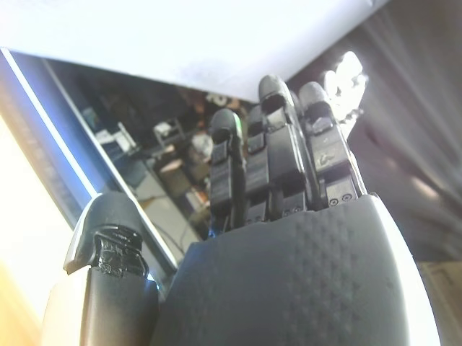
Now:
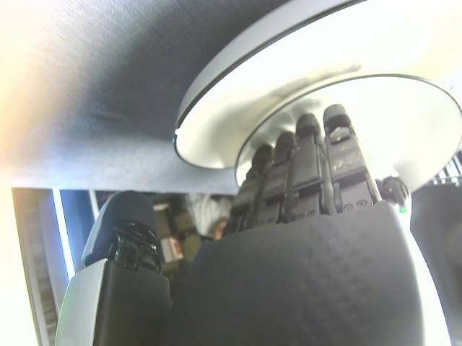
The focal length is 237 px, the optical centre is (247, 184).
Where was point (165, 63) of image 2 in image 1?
out of view
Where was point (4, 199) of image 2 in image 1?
out of view
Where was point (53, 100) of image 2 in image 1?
out of view
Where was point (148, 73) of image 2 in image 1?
out of view
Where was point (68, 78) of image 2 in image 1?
out of view
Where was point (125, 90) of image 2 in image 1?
out of view
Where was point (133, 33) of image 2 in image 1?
out of view
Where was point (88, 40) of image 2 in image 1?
out of view
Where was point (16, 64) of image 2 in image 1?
out of view
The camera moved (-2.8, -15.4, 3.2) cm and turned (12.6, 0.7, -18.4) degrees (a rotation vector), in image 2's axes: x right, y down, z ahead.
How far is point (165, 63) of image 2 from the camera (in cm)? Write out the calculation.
In image 1: out of view, so can't triangulate
Estimated depth ≈ 11.0 cm
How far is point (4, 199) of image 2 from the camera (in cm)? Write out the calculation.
In image 1: out of view, so can't triangulate
Estimated depth ≈ 35.9 cm
